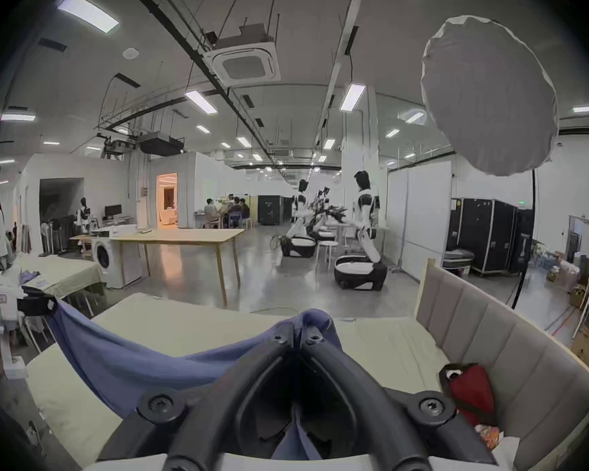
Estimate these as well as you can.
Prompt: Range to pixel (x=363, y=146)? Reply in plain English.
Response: In this image, the depth of pixel (x=363, y=146) is roughly 17.2 ft.

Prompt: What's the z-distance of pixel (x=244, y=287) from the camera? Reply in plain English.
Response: Looking through the camera, pixel (x=244, y=287) is about 8.2 ft away.

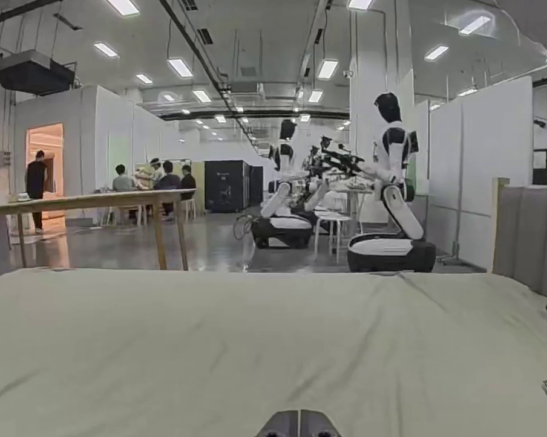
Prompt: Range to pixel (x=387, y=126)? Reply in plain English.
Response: In this image, the depth of pixel (x=387, y=126) is roughly 8.3 ft.

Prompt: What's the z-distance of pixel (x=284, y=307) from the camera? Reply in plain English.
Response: Looking through the camera, pixel (x=284, y=307) is about 2.7 ft away.

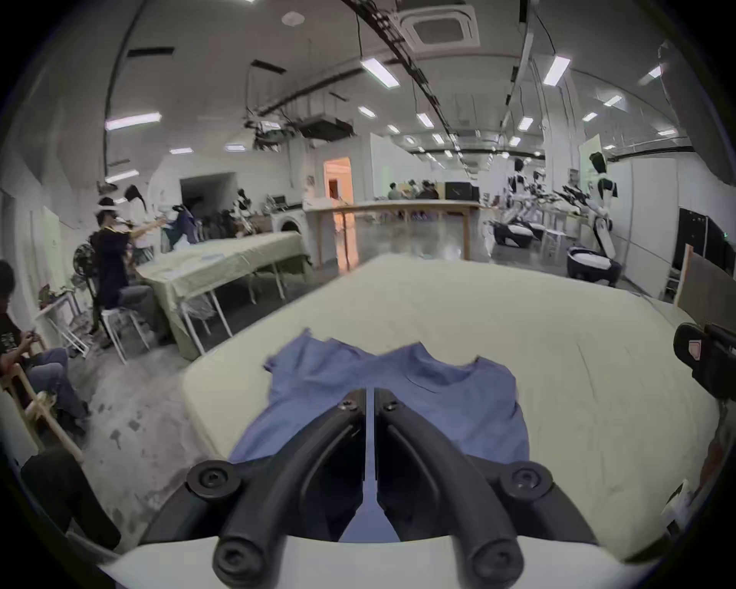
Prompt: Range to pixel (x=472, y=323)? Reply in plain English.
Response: In this image, the depth of pixel (x=472, y=323) is roughly 1.8 ft.

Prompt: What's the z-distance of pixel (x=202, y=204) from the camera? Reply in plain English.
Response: Looking through the camera, pixel (x=202, y=204) is about 16.7 ft away.

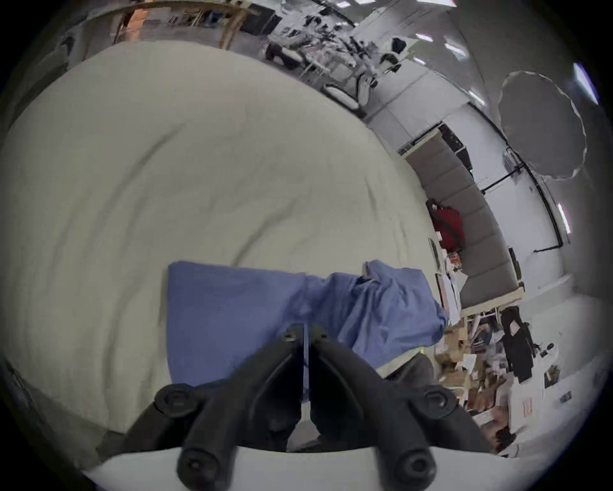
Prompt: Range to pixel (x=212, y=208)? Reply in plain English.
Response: In this image, the depth of pixel (x=212, y=208) is roughly 0.6 ft.

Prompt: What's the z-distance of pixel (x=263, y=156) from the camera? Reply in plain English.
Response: Looking through the camera, pixel (x=263, y=156) is about 0.8 ft away.

